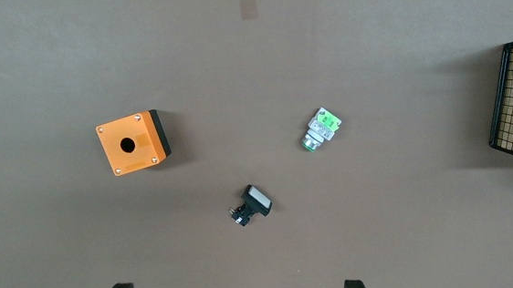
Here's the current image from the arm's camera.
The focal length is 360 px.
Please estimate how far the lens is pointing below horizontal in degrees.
about 78°

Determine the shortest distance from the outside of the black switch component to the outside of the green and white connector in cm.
about 10.0 cm

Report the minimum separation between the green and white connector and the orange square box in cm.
about 20.1 cm

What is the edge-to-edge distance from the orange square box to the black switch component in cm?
about 12.7 cm

